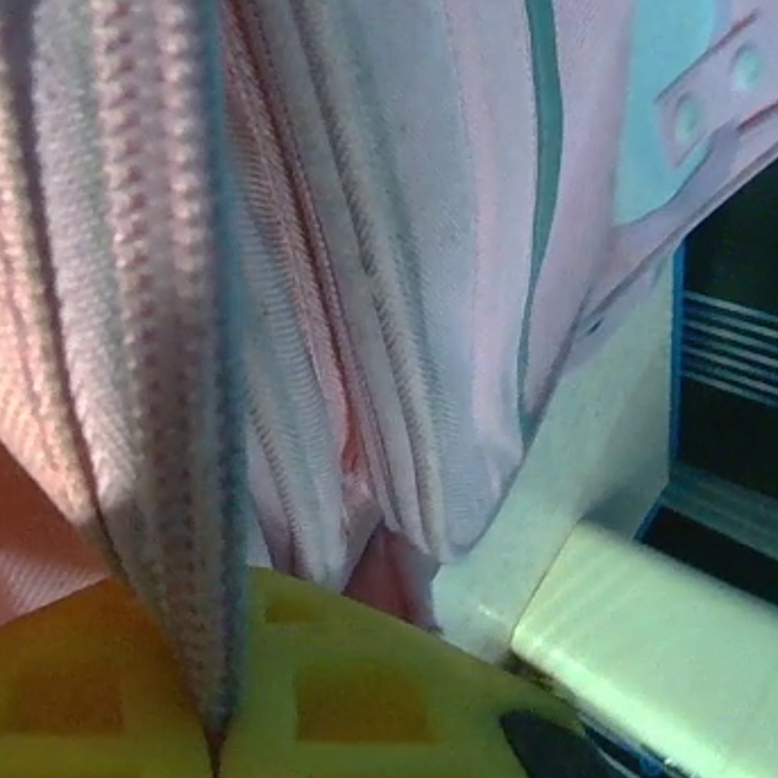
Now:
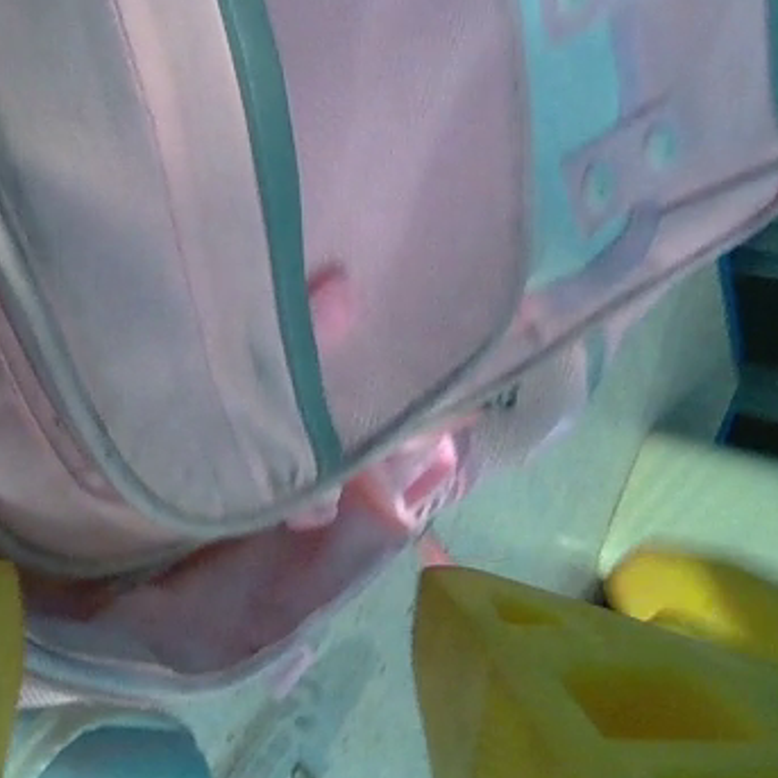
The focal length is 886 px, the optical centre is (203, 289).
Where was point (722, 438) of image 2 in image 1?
[641, 535]
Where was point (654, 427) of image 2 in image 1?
[584, 516]
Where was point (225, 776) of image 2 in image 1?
out of view
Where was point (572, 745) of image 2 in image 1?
on the gripper
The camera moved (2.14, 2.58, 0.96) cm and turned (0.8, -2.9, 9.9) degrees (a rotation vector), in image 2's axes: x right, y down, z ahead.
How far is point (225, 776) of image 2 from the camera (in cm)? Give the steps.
In image 1: out of view, so can't triangulate
Depth by eye: about 35.6 cm
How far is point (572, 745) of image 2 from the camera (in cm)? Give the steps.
In image 1: it moves with the camera, so can't triangulate
Depth by eye: about 5.8 cm
